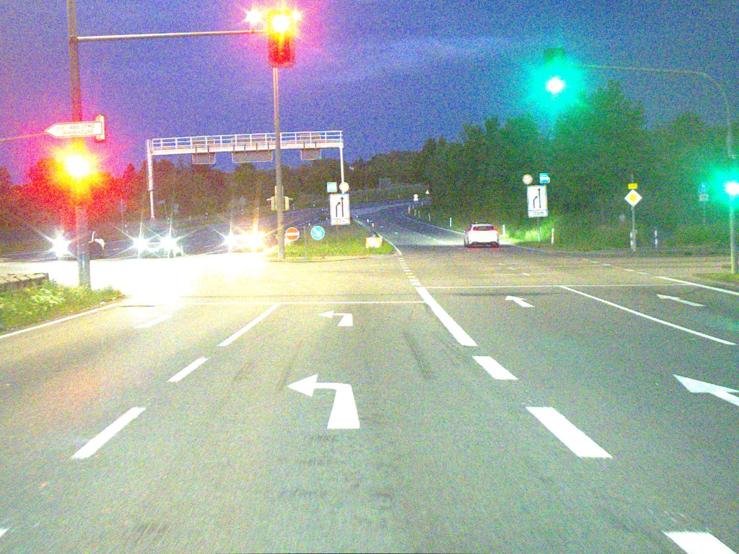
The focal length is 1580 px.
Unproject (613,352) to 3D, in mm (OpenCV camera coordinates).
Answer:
(3260, 996, 21243)

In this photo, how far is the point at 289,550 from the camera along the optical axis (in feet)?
25.6

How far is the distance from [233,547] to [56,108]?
103 feet

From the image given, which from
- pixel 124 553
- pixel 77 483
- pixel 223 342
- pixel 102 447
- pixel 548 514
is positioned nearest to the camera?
pixel 124 553

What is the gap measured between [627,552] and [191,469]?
3682mm

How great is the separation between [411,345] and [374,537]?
563 inches

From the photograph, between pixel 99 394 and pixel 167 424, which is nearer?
pixel 167 424

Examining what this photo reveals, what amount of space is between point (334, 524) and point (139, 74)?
30627 millimetres

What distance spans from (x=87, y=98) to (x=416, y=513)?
3037 centimetres

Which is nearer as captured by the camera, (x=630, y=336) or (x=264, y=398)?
(x=264, y=398)

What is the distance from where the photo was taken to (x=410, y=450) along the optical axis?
11.5 m

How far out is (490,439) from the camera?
12050 millimetres

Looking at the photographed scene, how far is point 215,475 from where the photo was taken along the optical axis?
407 inches

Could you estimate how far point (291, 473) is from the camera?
10.4 meters

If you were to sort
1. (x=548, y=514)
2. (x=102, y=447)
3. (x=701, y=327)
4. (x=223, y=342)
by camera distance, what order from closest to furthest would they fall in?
(x=548, y=514)
(x=102, y=447)
(x=223, y=342)
(x=701, y=327)

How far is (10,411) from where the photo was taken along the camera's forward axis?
14.0m

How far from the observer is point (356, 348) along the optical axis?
22.0 meters

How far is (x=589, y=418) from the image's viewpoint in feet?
44.5

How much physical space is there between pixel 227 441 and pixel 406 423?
175 cm

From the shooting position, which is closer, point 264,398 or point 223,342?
point 264,398

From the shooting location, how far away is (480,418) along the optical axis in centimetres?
1363

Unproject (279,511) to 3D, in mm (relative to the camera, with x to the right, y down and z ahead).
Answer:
(-507, 1306, 8878)

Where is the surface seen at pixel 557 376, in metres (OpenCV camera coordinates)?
(2.07, 1.10, 17.52)
